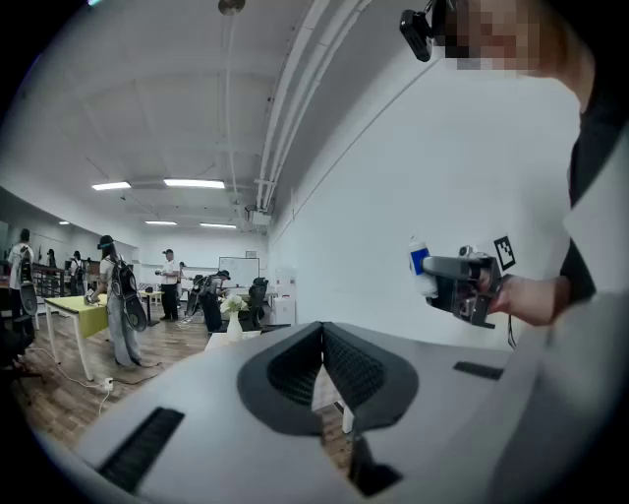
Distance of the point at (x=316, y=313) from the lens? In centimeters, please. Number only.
146.6
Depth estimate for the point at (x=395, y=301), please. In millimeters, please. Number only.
661
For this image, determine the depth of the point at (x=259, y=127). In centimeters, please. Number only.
214.7
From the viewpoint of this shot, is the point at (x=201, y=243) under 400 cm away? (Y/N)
N.
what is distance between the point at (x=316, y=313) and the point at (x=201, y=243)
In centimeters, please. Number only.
578.6
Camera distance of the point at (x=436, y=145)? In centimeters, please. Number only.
44.8
